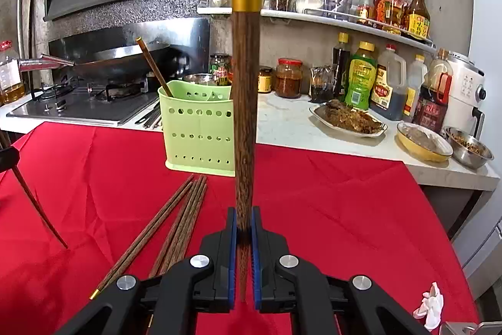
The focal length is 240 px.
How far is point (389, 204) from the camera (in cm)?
33.7
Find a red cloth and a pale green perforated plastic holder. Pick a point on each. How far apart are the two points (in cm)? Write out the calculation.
Red cloth: pixel (351, 215), depth ≈ 32.0 cm
Pale green perforated plastic holder: pixel (197, 118), depth ≈ 34.3 cm
Offset in the image plane ≈ 27.1 cm
Depth offset = 34.3 − 32.0 = 2.3 cm
Total distance = √(offset in the image plane² + depth offset²) = √(27.1² + 2.3²) = 27.2 cm
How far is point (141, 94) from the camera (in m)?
0.722
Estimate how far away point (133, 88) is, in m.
0.707
